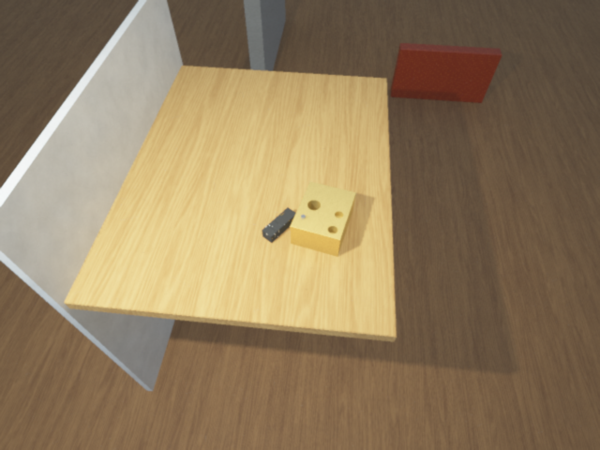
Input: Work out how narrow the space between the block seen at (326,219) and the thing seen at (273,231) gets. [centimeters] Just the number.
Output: 0.8
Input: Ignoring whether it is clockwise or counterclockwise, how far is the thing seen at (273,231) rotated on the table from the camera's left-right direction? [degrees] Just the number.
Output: 49
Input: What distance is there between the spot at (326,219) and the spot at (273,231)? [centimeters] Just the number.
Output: 12.7
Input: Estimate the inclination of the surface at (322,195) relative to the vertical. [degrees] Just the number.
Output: 90
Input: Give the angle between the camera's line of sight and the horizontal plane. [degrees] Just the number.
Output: 53
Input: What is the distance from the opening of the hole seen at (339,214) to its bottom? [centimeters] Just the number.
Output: 1.6
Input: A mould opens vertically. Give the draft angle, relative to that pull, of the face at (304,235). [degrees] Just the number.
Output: 0
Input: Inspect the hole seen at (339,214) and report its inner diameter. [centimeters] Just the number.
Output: 2.0
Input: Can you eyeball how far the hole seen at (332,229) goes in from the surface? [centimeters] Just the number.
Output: 2.5
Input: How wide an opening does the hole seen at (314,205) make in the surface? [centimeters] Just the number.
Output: 3.1
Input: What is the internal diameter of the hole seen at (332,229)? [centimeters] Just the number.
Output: 2.2
